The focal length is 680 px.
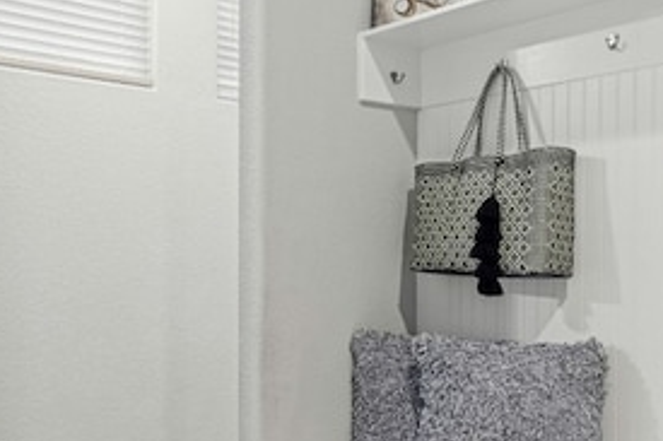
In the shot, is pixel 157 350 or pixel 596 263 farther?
pixel 157 350

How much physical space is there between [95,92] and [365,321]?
1328 millimetres

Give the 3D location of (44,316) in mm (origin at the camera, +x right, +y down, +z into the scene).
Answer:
(-1008, 338, 2252)

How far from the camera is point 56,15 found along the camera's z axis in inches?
92.5

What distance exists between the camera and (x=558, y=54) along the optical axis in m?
1.72

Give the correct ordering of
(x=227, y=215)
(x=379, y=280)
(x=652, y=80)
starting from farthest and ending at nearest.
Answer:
(x=227, y=215), (x=379, y=280), (x=652, y=80)

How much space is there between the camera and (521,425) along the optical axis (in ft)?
4.88

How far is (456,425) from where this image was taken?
1.54 m

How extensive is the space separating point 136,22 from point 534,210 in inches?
67.2

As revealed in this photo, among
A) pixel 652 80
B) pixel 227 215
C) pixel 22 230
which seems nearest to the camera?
pixel 652 80

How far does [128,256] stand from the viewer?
249 centimetres

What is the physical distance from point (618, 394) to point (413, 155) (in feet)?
2.60

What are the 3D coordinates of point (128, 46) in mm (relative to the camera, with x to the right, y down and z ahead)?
(-784, -663, 2535)

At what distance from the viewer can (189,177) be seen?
8.81ft

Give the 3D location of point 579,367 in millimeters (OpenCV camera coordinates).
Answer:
(510, 312, 1515)

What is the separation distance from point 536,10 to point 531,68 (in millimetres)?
141

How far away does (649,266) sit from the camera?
5.18 feet

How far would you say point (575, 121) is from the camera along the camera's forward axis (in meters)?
1.70

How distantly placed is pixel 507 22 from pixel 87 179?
1.48 m

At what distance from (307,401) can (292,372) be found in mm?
91

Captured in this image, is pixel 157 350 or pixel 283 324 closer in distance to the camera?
pixel 283 324

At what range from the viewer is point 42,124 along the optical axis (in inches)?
88.9

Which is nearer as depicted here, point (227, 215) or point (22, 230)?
point (22, 230)
